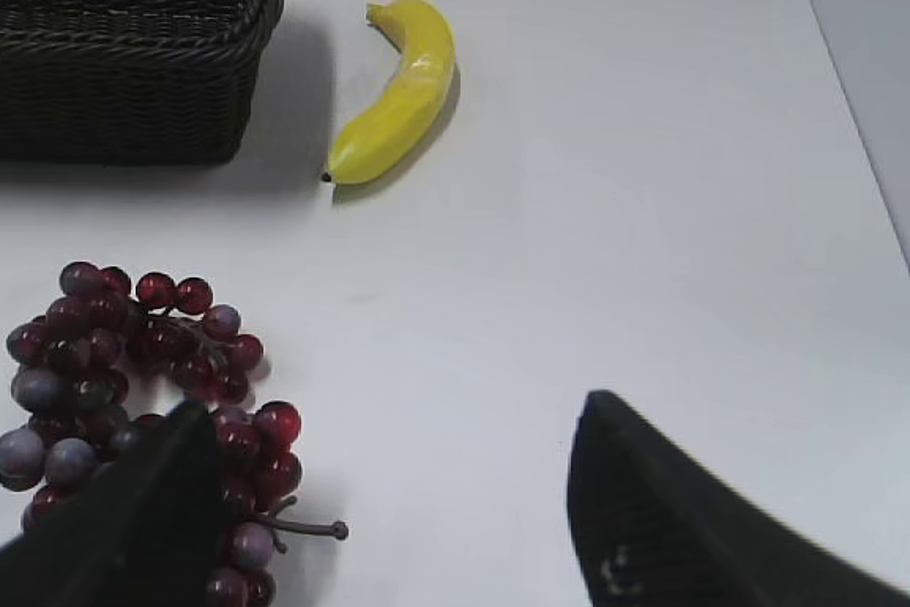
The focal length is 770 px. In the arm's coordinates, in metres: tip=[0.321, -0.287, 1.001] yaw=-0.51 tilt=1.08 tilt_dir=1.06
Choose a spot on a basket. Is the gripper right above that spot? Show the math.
Basket: at (82, 52)
Spot straight below the gripper: below the image
Gap right in the image ≈ -0.141 m
Gap up in the image ≈ 0.259 m
Image right, in the arm's axes = (cos(yaw), sin(yaw)) = (cos(-0.51), sin(-0.51)) = (0.873, -0.488)
Image up, in the arm's axes = (-sin(yaw), cos(yaw)) = (0.488, 0.873)
Move = gap right × image right + gap up × image up = -0.141 × (0.873, -0.488) + 0.259 × (0.488, 0.873) = (0.003, 0.295) m
New position = tip + move = (0.321, -0.287) + (0.003, 0.295) = (0.324, 0.008) m
Distance to move = √(0.003² + 0.295²) = 0.295 m
Lined up (within 0.02 m)? 0.295 ≥ 0.02, so no
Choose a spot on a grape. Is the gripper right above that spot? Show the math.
Grape: at (93, 391)
Spot straight below the gripper: below the image
Gap right in the image ≈ -0.119 m
Gap up in the image ≈ 0.112 m
Image right, in the arm's axes = (cos(yaw), sin(yaw)) = (cos(-0.51), sin(-0.51)) = (0.873, -0.488)
Image up, in the arm's axes = (-sin(yaw), cos(yaw)) = (0.488, 0.873)
Move = gap right × image right + gap up × image up = -0.119 × (0.873, -0.488) + 0.112 × (0.488, 0.873) = (-0.049, 0.156) m
New position = tip + move = (0.321, -0.287) + (-0.049, 0.156) = (0.272, -0.131) m
Distance to move = √((-0.049)² + 0.156²) = 0.164 m
Lined up (within 0.02 m)? 0.164 ≥ 0.02, so no
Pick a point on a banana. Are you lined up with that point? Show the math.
Banana: at (398, 92)
Spot straight below the gripper: below the image
Gap right in the image ≈ 0.008 m
Gap up in the image ≈ 0.329 m
Image right, in the arm's axes = (cos(yaw), sin(yaw)) = (cos(-0.51), sin(-0.51)) = (0.873, -0.488)
Image up, in the arm's axes = (-sin(yaw), cos(yaw)) = (0.488, 0.873)
Move = gap right × image right + gap up × image up = 0.008 × (0.873, -0.488) + 0.329 × (0.488, 0.873) = (0.168, 0.283) m
New position = tip + move = (0.321, -0.287) + (0.168, 0.283) = (0.489, -0.004) m
Distance to move = √(0.168² + 0.283²) = 0.329 m
Lined up (within 0.02 m)? 0.329 ≥ 0.02, so no
